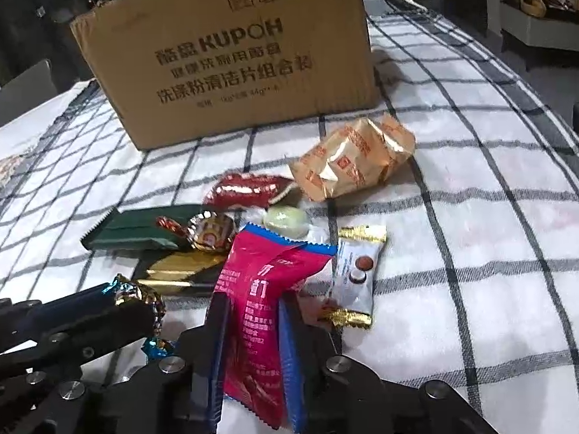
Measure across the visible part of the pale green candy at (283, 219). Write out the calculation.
Actual size ~ 2.7 cm
Edges: (264, 213), (308, 228)
Size in pixels = sqrt((308 - 264)**2 + (228 - 213)**2) = 46 px
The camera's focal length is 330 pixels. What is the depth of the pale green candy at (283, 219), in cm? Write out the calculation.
Distance from the camera = focal length * actual size / size in pixels = 330 * 2.7 / 46 = 19.4 cm
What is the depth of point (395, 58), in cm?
31.9
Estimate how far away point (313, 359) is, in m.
0.08
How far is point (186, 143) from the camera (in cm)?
30.6
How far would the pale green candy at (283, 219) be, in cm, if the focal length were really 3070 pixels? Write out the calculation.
Distance from the camera = focal length * actual size / size in pixels = 3070 * 2.7 / 46 = 180.2 cm
